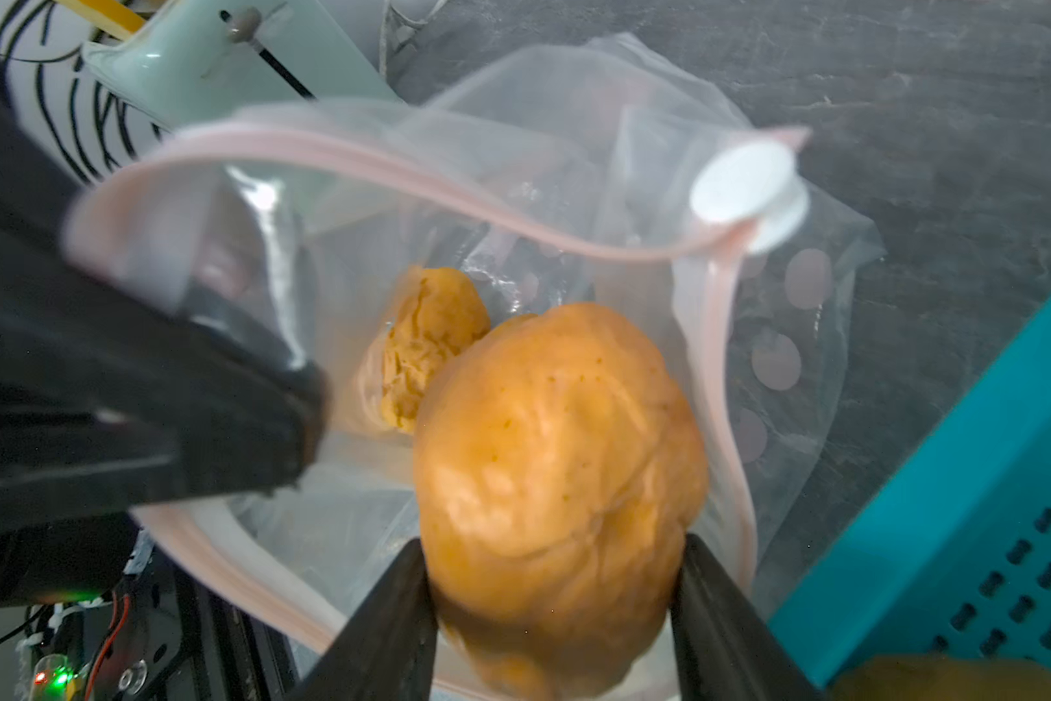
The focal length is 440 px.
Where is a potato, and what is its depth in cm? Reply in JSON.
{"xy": [557, 448], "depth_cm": 7.1}
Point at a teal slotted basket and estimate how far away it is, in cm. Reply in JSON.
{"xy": [1015, 550], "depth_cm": 15.9}
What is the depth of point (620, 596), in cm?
7.4
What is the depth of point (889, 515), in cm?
9.6
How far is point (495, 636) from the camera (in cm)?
7.4
